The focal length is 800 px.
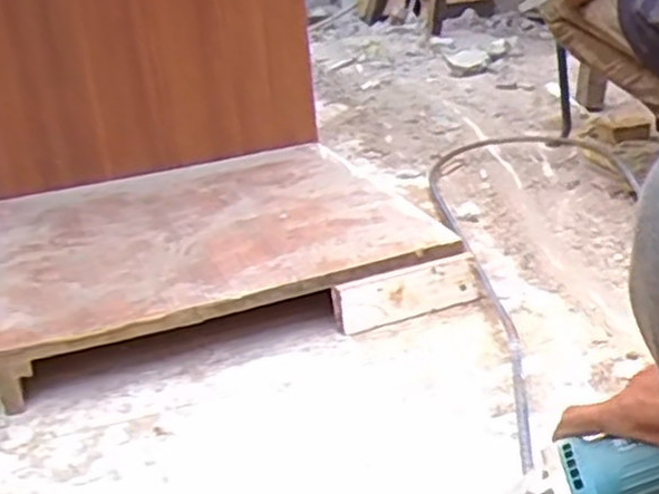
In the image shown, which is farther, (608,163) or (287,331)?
(608,163)

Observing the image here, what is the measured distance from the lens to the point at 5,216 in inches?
51.39

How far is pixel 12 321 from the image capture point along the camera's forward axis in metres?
0.943

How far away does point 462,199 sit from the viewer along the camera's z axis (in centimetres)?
137.6

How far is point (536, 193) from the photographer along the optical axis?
1.377 m

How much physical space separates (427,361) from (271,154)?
2.119 ft

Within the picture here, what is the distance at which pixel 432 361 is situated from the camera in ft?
2.985

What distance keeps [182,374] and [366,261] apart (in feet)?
0.848

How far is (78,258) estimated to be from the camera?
3.580ft

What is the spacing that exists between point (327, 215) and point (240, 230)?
12.5cm

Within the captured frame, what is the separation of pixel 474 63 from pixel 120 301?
1.760 meters

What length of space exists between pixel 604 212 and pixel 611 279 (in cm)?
25.5

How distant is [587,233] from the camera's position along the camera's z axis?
1.189 metres

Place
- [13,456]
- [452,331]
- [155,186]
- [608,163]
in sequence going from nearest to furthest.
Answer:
[13,456], [452,331], [155,186], [608,163]

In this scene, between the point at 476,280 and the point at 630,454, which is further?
the point at 476,280

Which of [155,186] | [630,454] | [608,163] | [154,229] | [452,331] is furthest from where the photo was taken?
[608,163]

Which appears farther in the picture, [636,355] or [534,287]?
[534,287]

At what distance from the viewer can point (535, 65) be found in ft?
8.055

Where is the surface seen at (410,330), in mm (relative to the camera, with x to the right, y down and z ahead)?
(100, 103, 980)

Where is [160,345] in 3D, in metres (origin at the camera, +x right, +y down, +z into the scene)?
(-0.194, 0.112, 0.937)

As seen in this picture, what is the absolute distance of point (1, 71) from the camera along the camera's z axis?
4.859 feet

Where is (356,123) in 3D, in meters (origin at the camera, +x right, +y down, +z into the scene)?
(0.067, -0.309, 2.005)

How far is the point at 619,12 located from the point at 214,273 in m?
0.784
